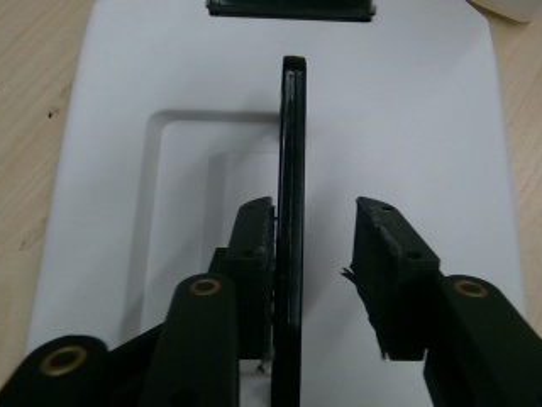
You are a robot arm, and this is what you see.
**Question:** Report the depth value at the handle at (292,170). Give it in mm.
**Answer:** I'd estimate 94 millimetres.

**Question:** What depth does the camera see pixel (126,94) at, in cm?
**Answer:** Depth: 15.0 centimetres.

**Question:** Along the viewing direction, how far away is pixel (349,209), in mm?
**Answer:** The camera is 140 millimetres from pixel (349,209).

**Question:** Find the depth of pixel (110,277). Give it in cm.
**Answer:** Around 13.5 centimetres.

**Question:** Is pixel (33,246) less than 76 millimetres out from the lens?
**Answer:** No

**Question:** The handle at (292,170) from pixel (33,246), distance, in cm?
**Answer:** About 13.3 centimetres, straight-line.

